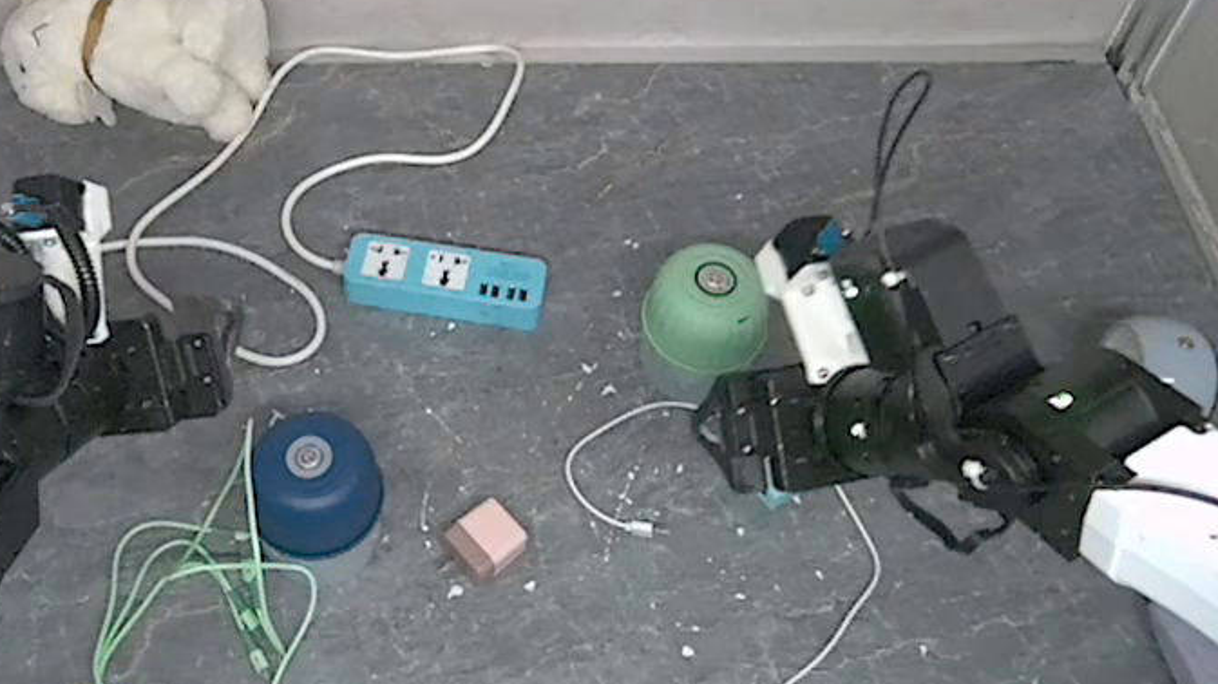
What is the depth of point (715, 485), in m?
0.962
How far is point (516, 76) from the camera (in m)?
1.212
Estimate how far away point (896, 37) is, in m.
1.258
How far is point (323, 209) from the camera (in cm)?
112.9
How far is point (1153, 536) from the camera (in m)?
0.522
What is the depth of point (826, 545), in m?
0.933
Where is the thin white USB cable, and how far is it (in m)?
(849, 505), 0.946 m
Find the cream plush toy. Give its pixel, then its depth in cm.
(201, 62), 110.7 cm
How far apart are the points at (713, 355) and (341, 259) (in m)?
0.312
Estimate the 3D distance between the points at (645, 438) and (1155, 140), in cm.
62.4
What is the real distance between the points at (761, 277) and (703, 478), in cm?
25.4
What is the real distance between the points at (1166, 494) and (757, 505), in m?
0.461
